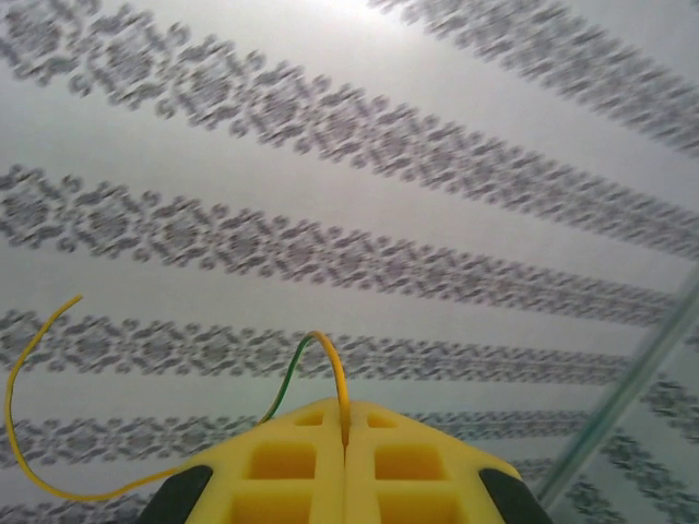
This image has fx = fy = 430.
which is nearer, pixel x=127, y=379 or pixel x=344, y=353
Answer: pixel x=127, y=379
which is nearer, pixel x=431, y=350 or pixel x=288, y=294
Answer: pixel x=288, y=294
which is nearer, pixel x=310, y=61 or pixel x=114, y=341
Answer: pixel x=310, y=61
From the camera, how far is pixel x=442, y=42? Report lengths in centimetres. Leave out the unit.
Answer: 39.4
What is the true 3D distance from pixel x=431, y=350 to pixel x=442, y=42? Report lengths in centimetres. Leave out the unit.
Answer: 38.4
